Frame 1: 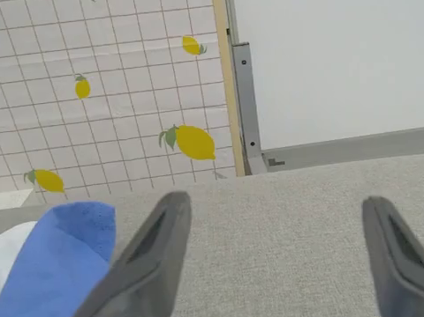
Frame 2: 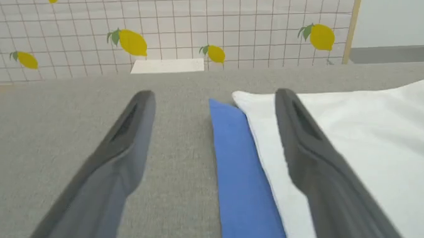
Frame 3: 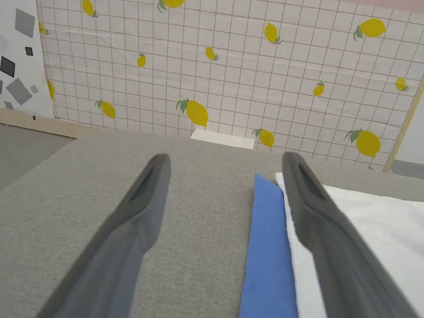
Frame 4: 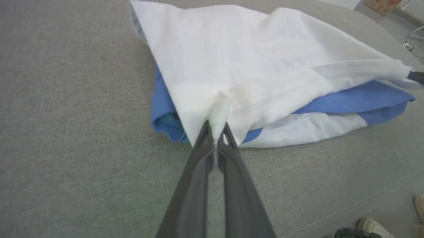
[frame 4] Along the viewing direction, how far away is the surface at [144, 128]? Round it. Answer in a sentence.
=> It's about 15 cm away.
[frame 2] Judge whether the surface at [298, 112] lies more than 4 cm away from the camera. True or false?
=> True.
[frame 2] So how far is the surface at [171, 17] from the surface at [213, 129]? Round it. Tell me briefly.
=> Best guess: 66 cm.
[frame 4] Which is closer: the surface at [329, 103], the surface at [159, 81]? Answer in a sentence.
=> The surface at [159, 81] is nearer.
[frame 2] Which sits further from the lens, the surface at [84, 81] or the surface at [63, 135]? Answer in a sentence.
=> It's the surface at [84, 81].
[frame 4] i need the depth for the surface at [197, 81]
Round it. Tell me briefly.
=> Close to 15 cm.
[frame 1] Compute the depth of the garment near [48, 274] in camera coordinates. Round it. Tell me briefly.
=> Estimated at 29 cm.
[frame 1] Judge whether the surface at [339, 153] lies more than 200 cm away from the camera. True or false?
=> False.
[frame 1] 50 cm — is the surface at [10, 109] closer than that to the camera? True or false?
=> False.
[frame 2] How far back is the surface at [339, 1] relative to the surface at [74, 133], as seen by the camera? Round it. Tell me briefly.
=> Roughly 52 cm farther from the camera.
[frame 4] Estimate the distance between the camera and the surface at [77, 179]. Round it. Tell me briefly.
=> 13 cm from the camera.
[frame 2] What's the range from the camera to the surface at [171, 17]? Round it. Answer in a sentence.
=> The camera is 88 cm from the surface at [171, 17].
